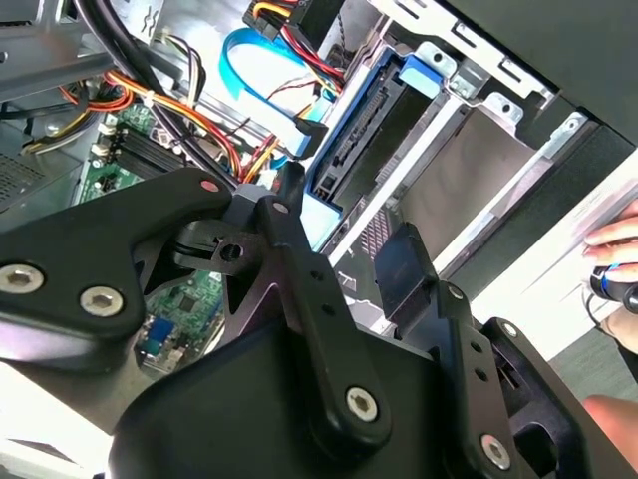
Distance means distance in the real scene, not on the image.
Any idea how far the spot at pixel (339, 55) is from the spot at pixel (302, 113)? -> The distance is about 5.0 centimetres.
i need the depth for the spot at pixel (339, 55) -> About 26.3 centimetres from the camera.
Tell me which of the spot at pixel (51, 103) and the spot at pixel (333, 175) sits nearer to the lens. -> Looks like the spot at pixel (333, 175).
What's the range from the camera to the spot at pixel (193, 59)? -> 26.1 centimetres from the camera.
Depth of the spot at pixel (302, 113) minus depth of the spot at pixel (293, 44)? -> The spot at pixel (302, 113) is 6.9 centimetres farther back.
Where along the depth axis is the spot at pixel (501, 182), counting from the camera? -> Around 17.5 centimetres.
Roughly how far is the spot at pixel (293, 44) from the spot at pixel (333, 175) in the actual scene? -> Just about 6.4 centimetres.
